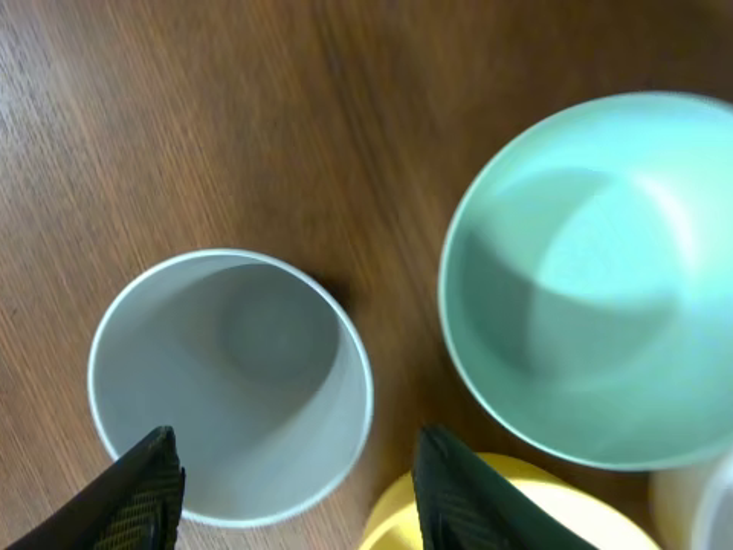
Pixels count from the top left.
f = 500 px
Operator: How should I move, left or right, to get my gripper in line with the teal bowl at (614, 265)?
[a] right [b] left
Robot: [a]
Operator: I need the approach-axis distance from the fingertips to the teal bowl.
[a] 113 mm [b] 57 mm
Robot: [a]
